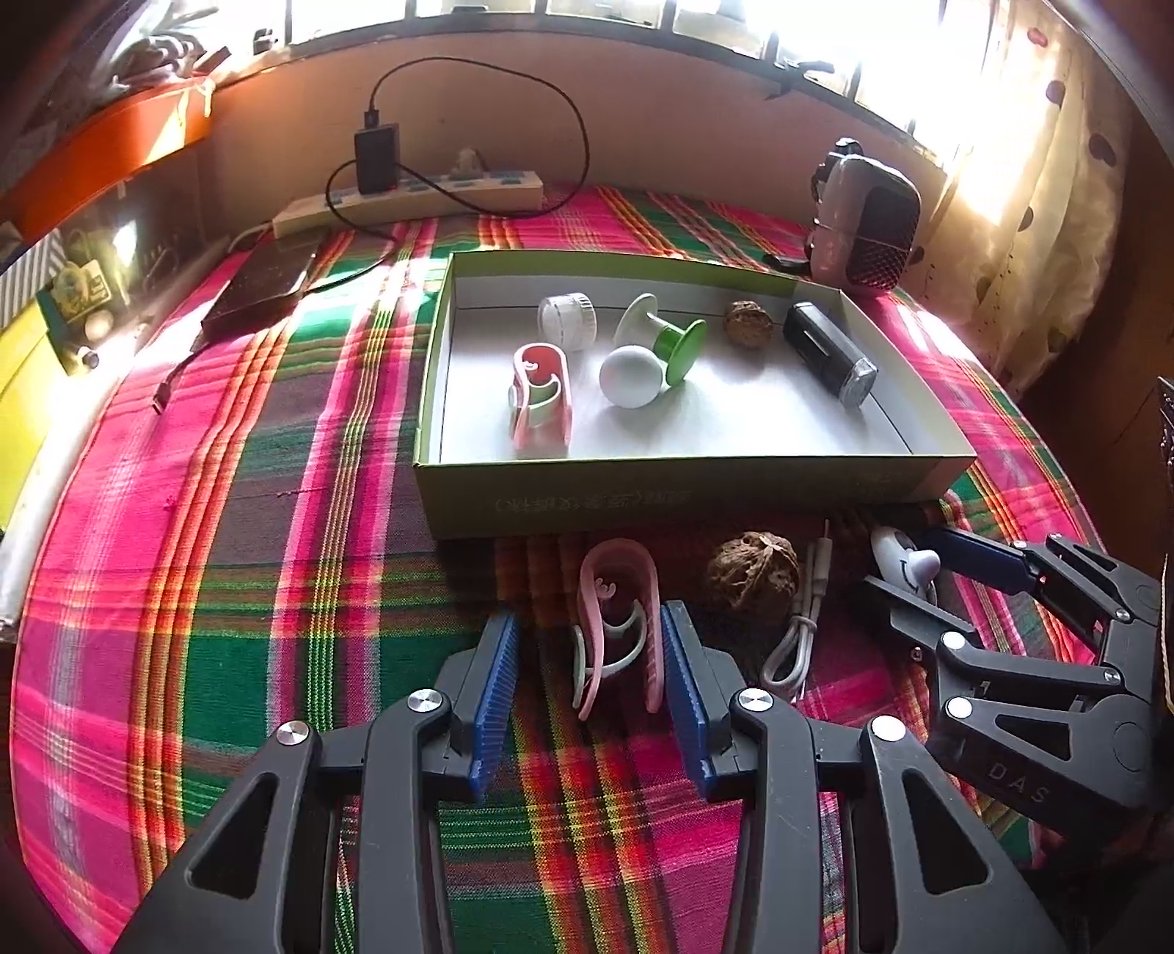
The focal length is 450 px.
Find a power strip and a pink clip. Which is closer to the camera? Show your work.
Power strip: pixel (499, 190), depth ≈ 32.5 cm
Pink clip: pixel (540, 395), depth ≈ 16.8 cm
Depths: 16.8 < 32.5
Closer: pink clip
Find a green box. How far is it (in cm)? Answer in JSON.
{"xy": [752, 435], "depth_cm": 18.9}
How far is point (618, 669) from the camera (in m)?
0.12
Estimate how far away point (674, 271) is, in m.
0.22
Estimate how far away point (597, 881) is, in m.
0.09
